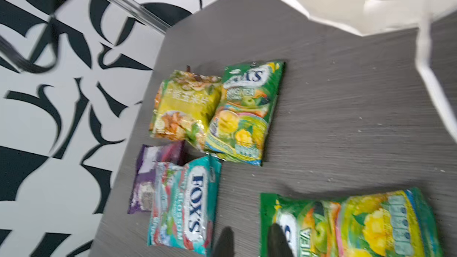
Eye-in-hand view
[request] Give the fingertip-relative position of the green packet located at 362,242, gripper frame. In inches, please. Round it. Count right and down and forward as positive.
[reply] [4, 4, 3]
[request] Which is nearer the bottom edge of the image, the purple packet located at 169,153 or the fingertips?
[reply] the fingertips
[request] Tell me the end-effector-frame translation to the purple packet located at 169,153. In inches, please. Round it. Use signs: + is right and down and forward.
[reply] [-6, 9, 13]
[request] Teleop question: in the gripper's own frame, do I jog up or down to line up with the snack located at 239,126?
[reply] down
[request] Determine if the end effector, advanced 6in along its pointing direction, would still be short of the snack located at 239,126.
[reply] yes
